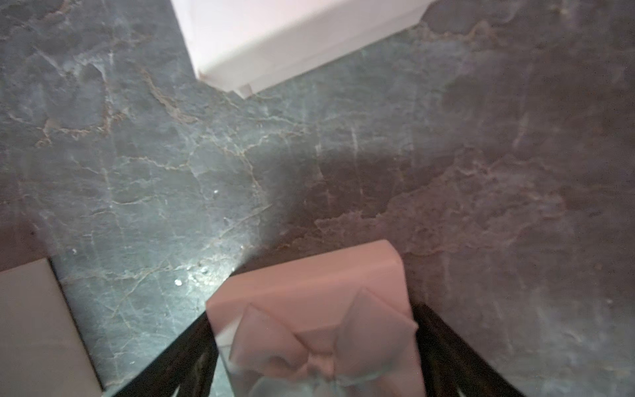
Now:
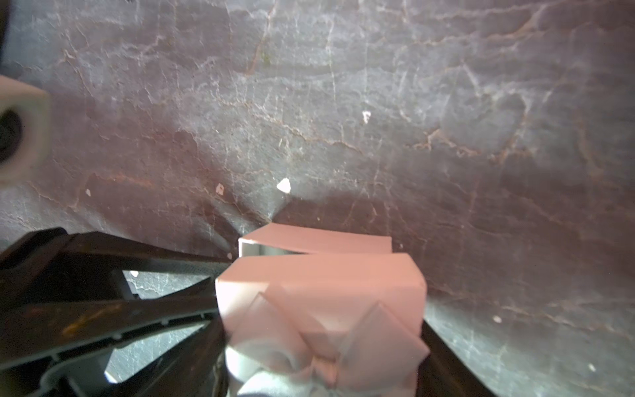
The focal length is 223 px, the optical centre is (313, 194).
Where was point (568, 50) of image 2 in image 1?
[106, 11]
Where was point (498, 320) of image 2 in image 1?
[179, 282]
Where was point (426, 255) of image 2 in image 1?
[98, 249]
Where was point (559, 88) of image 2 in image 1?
[116, 48]
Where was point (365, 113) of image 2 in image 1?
out of view
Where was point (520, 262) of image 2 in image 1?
[167, 219]
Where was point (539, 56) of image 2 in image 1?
[88, 23]
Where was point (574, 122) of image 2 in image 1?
[140, 74]
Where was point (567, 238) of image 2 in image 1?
[186, 180]
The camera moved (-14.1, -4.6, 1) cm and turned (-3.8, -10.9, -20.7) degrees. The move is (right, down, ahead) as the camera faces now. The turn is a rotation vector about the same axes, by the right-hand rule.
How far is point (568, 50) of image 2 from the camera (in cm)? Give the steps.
In image 1: (106, 11)
Lens distortion: small, but non-square pixels can throw off triangulation
Depth ~ 9.0 cm
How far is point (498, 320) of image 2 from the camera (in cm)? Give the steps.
In image 1: (179, 282)
Lens distortion: small, but non-square pixels can throw off triangulation
Depth ~ 10.8 cm
